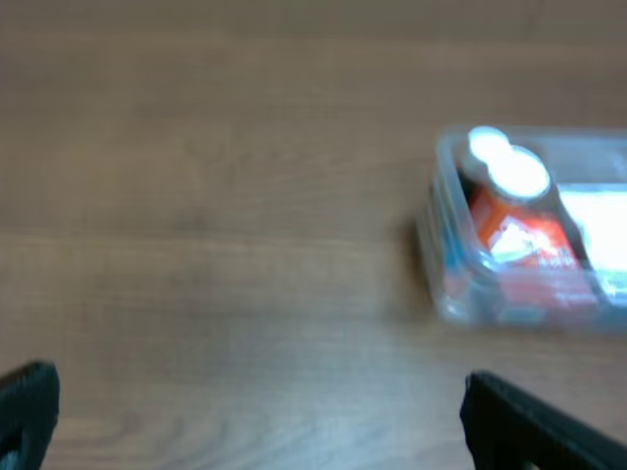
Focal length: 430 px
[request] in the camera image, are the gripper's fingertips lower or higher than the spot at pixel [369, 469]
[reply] In the camera image, the gripper's fingertips appear higher than the spot at pixel [369, 469].
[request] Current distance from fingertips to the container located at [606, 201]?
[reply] 0.41 meters away.
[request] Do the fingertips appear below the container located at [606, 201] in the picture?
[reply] Yes.
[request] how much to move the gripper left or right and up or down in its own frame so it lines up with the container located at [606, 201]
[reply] You'd move 0.30 meters to the right and 0.06 meters down.
